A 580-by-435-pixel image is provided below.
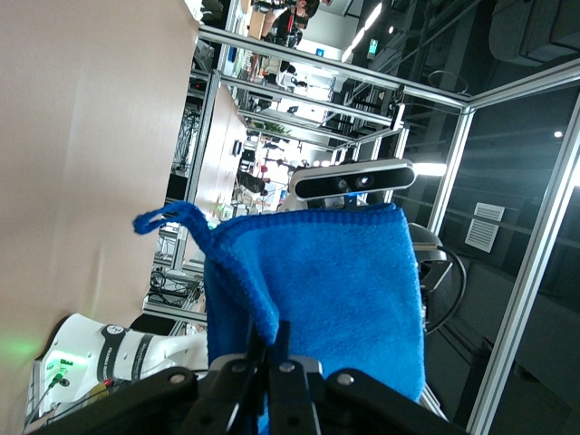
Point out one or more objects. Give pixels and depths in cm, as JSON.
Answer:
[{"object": "blue towel", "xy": [335, 281], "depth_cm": 16.2}, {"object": "brown worktop", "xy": [82, 136], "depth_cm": 74.0}]

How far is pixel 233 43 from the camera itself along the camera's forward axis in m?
1.302

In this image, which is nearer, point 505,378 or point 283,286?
point 283,286

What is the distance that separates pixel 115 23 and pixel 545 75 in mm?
1232

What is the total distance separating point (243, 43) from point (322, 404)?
1.399 metres

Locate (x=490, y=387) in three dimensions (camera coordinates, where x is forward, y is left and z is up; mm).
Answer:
(953, -542, -455)

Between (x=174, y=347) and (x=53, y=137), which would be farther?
(x=174, y=347)

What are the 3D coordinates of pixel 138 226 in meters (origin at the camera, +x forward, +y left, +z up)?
(0.146, 0.064, -0.002)

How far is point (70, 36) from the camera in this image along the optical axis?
625 millimetres

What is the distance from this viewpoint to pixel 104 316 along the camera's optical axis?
42.60 inches

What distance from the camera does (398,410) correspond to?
0.096 metres

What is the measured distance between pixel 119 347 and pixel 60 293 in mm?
200

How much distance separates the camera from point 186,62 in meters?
1.351

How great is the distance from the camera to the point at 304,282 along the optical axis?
15.9 centimetres

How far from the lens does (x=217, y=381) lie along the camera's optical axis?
0.112 m

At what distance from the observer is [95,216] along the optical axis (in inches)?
34.46

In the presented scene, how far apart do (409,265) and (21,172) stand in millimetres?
658

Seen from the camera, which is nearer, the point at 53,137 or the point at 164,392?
the point at 164,392
